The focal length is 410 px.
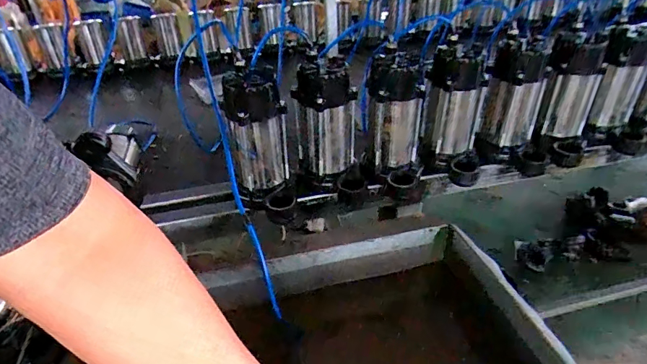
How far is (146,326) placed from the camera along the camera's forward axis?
286 mm

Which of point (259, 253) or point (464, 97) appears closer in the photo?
point (259, 253)

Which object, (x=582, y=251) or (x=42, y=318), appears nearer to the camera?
(x=42, y=318)

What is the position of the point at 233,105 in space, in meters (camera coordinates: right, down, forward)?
(-0.144, -0.123, 0.658)

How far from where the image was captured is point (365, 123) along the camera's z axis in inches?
30.07

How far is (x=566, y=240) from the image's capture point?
1.741 m

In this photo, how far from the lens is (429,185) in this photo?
0.858m

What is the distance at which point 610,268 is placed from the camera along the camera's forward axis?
1.727 metres

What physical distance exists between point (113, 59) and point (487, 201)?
5.726 ft

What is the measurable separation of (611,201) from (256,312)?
6.503ft

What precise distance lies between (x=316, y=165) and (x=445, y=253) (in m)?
0.279

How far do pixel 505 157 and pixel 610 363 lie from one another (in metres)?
0.903

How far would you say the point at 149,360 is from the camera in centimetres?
28.7

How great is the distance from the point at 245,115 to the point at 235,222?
19.4cm

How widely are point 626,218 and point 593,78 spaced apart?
1.353m

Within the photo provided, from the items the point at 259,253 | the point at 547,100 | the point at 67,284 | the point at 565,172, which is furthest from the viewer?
the point at 565,172

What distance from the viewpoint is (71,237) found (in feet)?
0.868

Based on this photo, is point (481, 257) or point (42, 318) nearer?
point (42, 318)

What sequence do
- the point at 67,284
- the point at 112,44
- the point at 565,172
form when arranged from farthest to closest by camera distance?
the point at 565,172, the point at 112,44, the point at 67,284

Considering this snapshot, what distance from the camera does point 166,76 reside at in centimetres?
145.6

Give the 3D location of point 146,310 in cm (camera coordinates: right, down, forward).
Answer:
(-12.3, 8.9, 28.8)

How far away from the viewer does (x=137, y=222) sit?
0.301 m

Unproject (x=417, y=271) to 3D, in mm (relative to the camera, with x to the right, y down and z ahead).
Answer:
(163, 156, 717)
